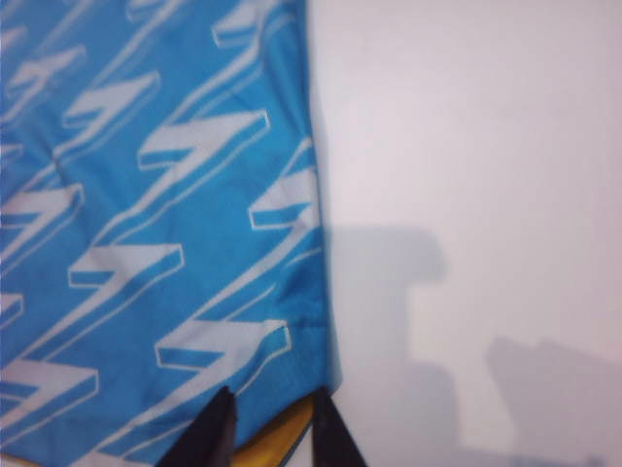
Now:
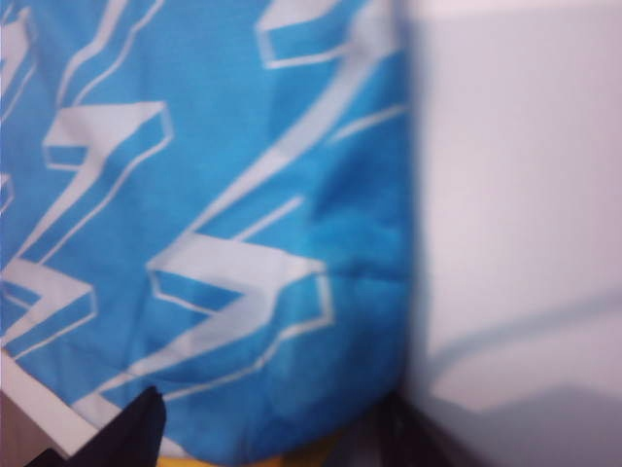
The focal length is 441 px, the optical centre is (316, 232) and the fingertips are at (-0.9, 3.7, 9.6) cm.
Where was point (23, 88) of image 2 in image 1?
[56, 232]
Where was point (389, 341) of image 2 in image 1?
[318, 356]
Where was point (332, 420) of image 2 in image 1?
[291, 397]
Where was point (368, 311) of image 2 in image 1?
[308, 342]
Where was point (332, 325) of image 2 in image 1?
[292, 349]
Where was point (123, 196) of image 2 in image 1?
[139, 302]
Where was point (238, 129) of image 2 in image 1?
[230, 259]
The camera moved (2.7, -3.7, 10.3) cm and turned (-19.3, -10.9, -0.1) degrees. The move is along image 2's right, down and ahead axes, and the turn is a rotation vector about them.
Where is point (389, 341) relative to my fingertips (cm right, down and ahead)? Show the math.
In image 1: (318, 356)
Lens distortion: small
Corrected for the turn = (318, 356) rotated by (19.3, 10.9, 0.1) degrees = (402, 205)
Disparity in y = 205 - 341 = -136 px
Pixels from centre = 205 - 232 = -27 px
Depth = (focal length * move down - pixels from centre * move ahead) / disparity = (441 * (-3.7) - (-27) * 10.3) / (-136) = (-1631.7 - (-278.1)) / (-136) = -1353.6 / (-136) = 10.0 cm
Right of the camera = (x - centre x) * depth / focal length = (389 - 316) * 10.0 / 441 = 1.7 cm
Down from the camera = (y - centre y) * depth / focal length = (341 - 232) * 10.0 / 441 = 2.5 cm
From the fingertips = (right, down, depth) - fingertips = (1.7, 2.5, 10.0) - (-0.9, 3.7, 9.6) = (2.6, -1.2, 0.4) cm
Between the fingers? maybe
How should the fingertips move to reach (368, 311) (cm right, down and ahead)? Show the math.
In image 1: (308, 342)
Lens distortion: small
Corrected for the turn = (308, 342) rotated by (19.3, 10.9, 0.1) degrees = (393, 191)
Disparity in y = 191 - 311 = -120 px
Pixels from centre = 191 - 232 = -41 px
Depth = (focal length * move down - pixels from centre * move ahead) / disparity = (441 * (-3.7) - (-41) * 10.3) / (-120) = (-1631.7 - (-422.3)) / (-120) = -1209.4 / (-120) = 10.1 cm
Right of the camera = (x - centre x) * depth / focal length = (368 - 316) * 10.1 / 441 = 1.2 cm
Down from the camera = (y - centre y) * depth / focal length = (311 - 232) * 10.1 / 441 = 1.8 cm
From the fingertips = (right, down, depth) - fingertips = (1.2, 1.8, 10.1) - (-0.9, 3.7, 9.6) = (2.1, -1.9, 0.5) cm
Between the fingers? maybe
